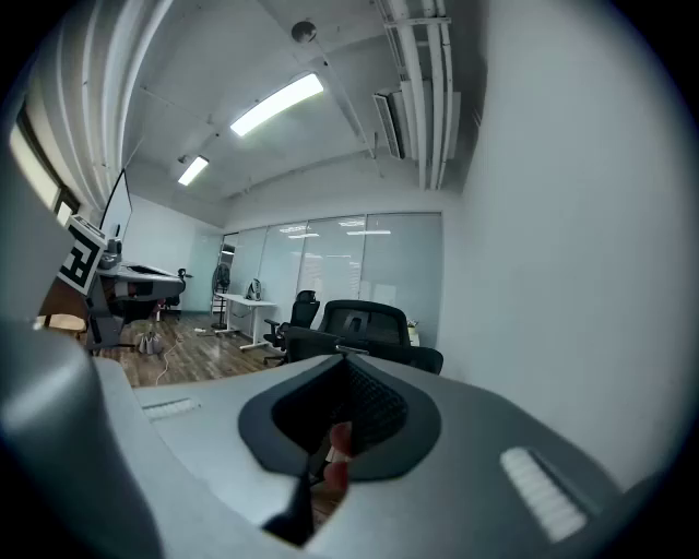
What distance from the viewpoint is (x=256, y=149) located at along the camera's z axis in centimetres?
269.9

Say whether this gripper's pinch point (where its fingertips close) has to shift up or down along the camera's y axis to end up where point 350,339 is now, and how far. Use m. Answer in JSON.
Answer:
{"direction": "down", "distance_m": 0.161}

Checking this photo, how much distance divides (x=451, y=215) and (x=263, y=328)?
4.464 meters

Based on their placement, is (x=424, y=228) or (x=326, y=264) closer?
(x=424, y=228)

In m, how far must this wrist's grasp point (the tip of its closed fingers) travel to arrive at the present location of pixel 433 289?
2.687

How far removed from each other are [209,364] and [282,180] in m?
4.505

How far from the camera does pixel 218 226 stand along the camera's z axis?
4.703 m

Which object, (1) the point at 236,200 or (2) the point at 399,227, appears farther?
(1) the point at 236,200

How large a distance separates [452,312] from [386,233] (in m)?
1.710

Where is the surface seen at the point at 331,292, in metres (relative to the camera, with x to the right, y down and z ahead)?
(-0.317, 0.294, 3.070)

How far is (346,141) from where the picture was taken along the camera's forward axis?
2.594 meters

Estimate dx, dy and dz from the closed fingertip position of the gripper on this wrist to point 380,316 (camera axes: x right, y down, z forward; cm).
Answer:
(14.1, 11.2, 56.2)

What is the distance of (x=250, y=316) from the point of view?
3.716 meters

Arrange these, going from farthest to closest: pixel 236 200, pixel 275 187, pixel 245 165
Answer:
pixel 236 200 > pixel 275 187 > pixel 245 165

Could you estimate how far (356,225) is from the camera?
3055mm

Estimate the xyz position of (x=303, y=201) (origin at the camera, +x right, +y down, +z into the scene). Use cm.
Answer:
(-105.8, -175.4, 360.4)

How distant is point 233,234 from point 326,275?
3850 millimetres

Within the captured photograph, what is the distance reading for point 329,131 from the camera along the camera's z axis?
7.838ft

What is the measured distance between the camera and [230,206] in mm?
4916

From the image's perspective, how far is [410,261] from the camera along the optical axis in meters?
2.616

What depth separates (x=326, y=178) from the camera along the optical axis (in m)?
3.427

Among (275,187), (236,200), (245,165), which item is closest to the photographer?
(245,165)

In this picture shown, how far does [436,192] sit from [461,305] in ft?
6.407

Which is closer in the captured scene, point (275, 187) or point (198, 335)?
point (198, 335)

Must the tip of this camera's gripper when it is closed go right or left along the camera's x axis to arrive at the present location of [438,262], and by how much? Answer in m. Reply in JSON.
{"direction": "right", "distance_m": 1.446}

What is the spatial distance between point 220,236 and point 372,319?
20.668 feet

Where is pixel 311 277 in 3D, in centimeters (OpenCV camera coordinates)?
(-73.3, 3.0, 326.6)
